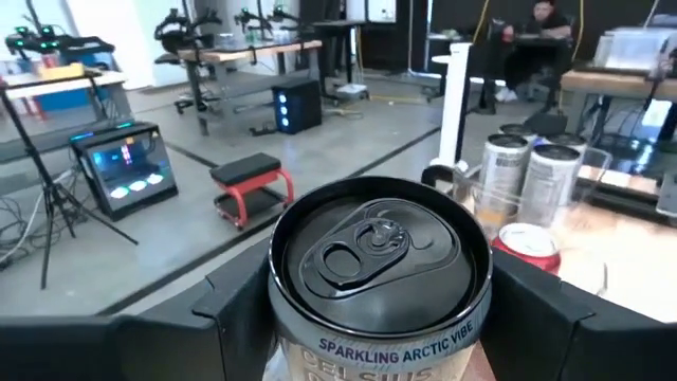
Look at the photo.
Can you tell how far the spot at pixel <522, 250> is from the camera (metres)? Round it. 0.33 metres.
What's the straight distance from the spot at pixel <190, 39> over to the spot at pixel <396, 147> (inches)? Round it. 88 inches.
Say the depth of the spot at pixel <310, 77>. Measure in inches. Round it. 151 inches.
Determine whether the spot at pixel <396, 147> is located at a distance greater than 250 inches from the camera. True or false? False.
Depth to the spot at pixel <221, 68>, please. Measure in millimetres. 3071 millimetres.
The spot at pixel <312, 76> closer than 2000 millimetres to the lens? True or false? False.
